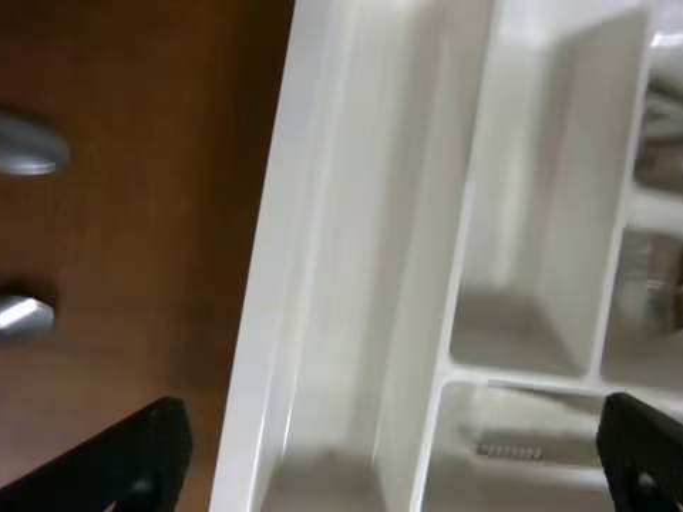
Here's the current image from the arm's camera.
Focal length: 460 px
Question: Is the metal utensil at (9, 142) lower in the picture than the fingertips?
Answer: No.

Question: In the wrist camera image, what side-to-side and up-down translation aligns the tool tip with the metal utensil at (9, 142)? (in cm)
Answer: Left 19.1 centimeters; up 2.4 centimeters.

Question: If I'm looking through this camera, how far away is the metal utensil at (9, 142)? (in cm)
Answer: 22.5 centimeters.

